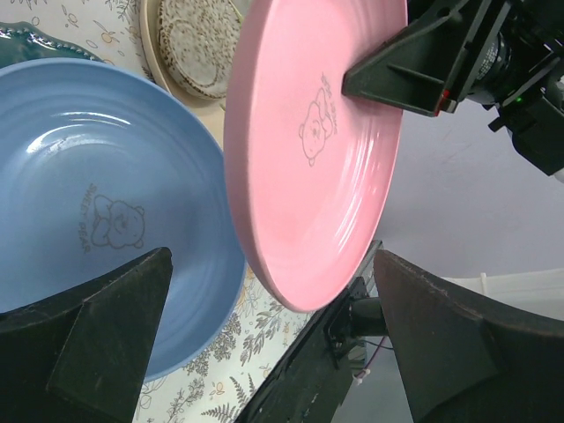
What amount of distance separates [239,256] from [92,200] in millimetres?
115

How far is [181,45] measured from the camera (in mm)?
327

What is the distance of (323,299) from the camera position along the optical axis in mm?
195

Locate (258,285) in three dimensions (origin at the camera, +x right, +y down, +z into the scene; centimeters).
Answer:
(-1.8, 7.9, 38.5)

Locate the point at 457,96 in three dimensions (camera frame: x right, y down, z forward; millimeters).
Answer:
(131, -85, 245)

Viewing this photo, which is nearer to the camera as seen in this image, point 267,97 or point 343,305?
point 267,97

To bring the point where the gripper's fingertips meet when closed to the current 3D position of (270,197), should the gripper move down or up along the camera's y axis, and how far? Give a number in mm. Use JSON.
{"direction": "up", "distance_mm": 26}

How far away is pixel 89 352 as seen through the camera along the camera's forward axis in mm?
85

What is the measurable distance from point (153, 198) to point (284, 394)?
0.892 feet

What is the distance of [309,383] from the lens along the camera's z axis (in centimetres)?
43.9

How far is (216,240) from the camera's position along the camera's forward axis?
28.2cm

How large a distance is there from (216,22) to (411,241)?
624 mm

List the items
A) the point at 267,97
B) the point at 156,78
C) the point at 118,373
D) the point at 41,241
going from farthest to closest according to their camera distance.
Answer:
the point at 156,78, the point at 41,241, the point at 267,97, the point at 118,373

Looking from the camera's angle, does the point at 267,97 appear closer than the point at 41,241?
Yes

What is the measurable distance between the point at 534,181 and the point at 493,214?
93mm

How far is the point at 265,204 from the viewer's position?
15.6cm

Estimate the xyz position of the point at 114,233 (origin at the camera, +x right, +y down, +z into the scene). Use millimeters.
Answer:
(-104, 12, 223)

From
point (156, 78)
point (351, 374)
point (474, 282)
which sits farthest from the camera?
point (351, 374)

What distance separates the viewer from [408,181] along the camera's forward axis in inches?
29.71

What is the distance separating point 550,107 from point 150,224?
33.0 centimetres

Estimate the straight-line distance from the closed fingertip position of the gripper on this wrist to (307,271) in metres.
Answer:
0.052

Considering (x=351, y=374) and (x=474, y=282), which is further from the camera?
(x=351, y=374)

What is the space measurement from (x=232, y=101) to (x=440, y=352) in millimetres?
95

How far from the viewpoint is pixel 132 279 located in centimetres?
11.0

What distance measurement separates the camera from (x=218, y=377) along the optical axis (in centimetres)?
30.8

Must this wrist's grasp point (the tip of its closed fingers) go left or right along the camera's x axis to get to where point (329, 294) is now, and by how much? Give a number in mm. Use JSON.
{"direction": "right", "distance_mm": 33}

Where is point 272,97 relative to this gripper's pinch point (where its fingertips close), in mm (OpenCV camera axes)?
(0, -70, 4)
